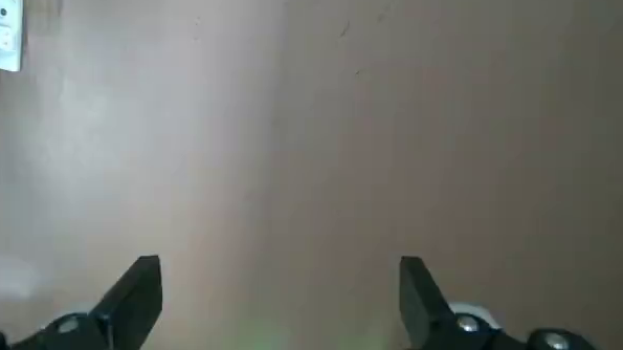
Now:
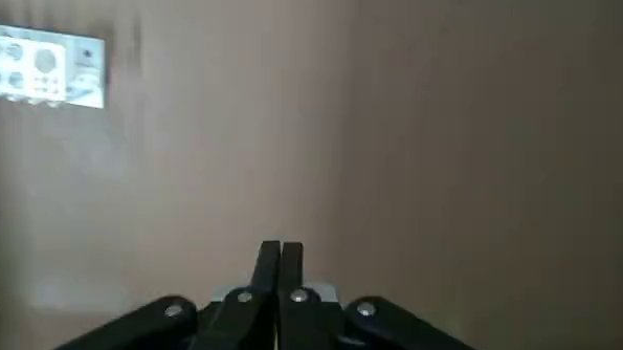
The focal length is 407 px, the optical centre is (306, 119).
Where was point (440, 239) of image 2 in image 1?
[363, 239]
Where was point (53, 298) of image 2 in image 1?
out of view
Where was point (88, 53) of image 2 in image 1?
[3, 12]
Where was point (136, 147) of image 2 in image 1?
[50, 117]
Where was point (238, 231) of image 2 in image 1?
[154, 216]
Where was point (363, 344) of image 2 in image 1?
on the gripper
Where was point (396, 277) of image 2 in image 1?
[317, 276]
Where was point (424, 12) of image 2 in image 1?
[359, 1]
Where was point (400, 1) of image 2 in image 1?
out of view
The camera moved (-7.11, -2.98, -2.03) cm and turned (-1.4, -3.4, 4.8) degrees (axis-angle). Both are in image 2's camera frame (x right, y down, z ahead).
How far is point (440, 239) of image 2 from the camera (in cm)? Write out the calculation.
In image 1: (363, 239)
Lens distortion: small
Without the rotation = (363, 239) rotated by (1.4, 3.4, -4.8) degrees = (397, 223)
Parallax in x = 397 − 440 = -43 px
Pixels from centre = 397 − 306 = 91 px
Depth = (focal length × move right − pixels from centre × move ahead) ÷ parallax = (407 × (-7.11) − 91 × (-2.03)) ÷ (-43) = (-2893.77 − (-184.73)) ÷ (-43) = -2709.04 ÷ (-43) = 63.0 cm
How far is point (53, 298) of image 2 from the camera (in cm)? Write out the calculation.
In image 1: out of view, so can't triangulate
Estimated depth ≈ 69.2 cm
